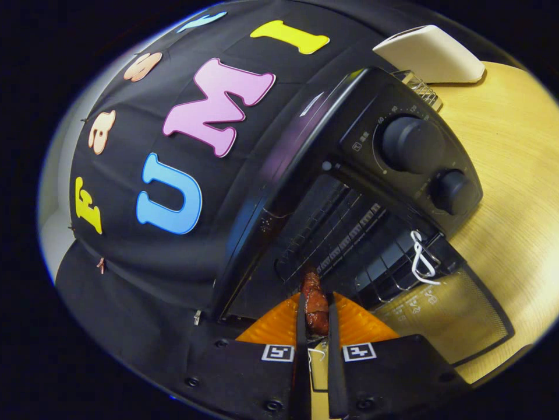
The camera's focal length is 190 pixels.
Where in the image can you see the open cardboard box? I can't answer that: there isn't an open cardboard box in the photo.
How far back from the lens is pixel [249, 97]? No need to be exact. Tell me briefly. Pixel [249, 97] lies at roughly 0.51 meters from the camera.
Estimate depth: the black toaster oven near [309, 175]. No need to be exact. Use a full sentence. From where the picture was taken, the black toaster oven near [309, 175] is about 0.09 meters away.
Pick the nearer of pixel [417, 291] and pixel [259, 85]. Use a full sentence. In this photo, of pixel [417, 291] and pixel [259, 85], the one closer to the camera is pixel [417, 291].
